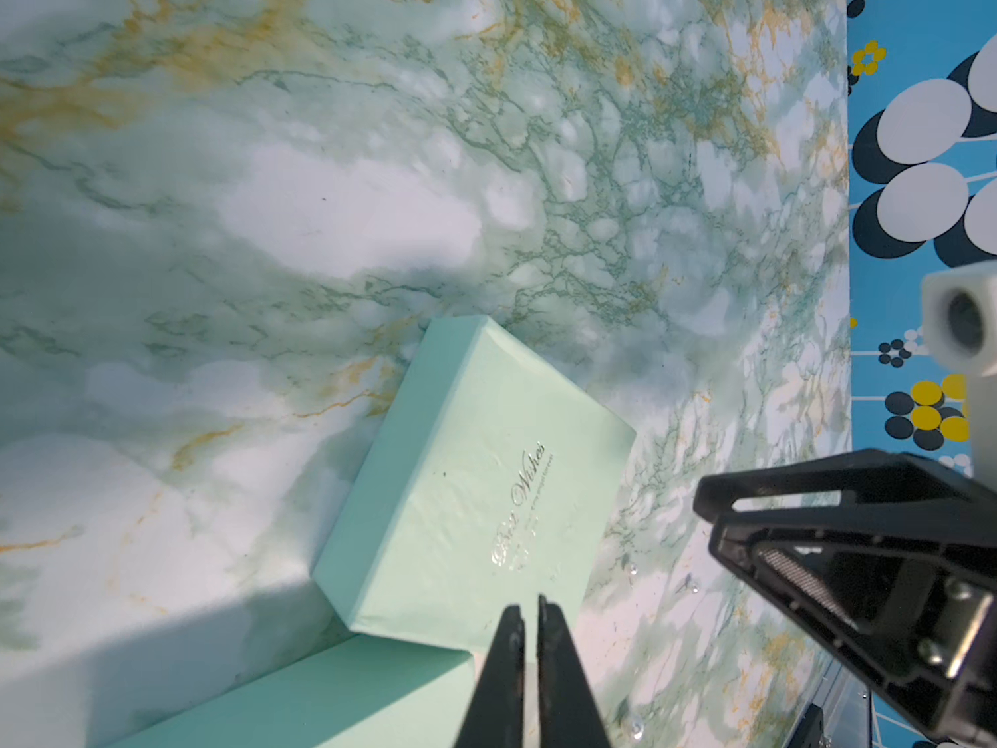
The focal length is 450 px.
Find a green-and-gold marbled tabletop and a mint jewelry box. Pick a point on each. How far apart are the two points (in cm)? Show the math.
Green-and-gold marbled tabletop: pixel (280, 208), depth ~ 13.4 cm
Mint jewelry box: pixel (473, 477), depth ~ 14.2 cm
Offset in the image plane ~ 9.6 cm
Depth offset = 14.2 - 13.4 = 0.8 cm
Total distance = sqrt(offset in the image plane**2 + depth offset**2) = sqrt(9.6**2 + 0.8**2) = 9.6 cm
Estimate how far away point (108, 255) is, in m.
0.110
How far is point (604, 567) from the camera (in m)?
0.240
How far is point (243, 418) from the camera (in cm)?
13.0
